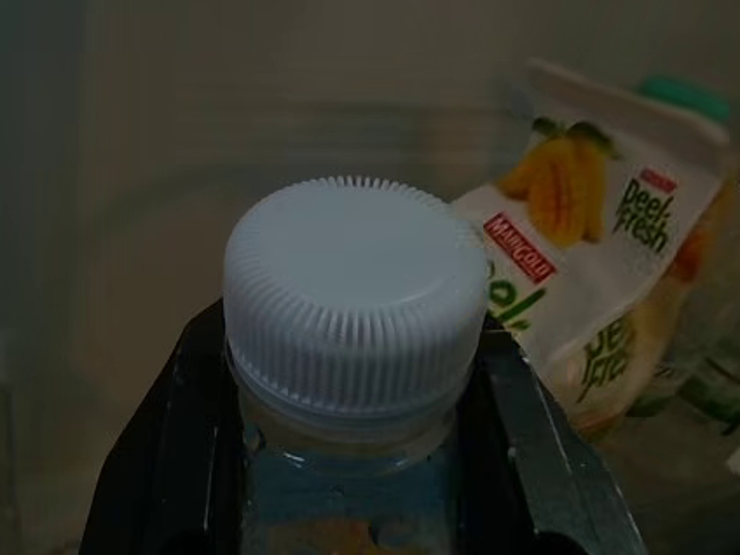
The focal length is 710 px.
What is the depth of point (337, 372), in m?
0.07
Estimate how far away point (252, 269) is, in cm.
7.2
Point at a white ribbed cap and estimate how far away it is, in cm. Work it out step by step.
Location: (355, 274)
Edges: (224, 300), (482, 314)
Size in the image = √((482 − 224)² + (314 − 300)²) = 258 px
True size ≈ 2.6 cm
Distance = focal length × true size ÷ size in the image = 710 × 2.6 ÷ 258 = 7.2 cm
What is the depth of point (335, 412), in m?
0.07
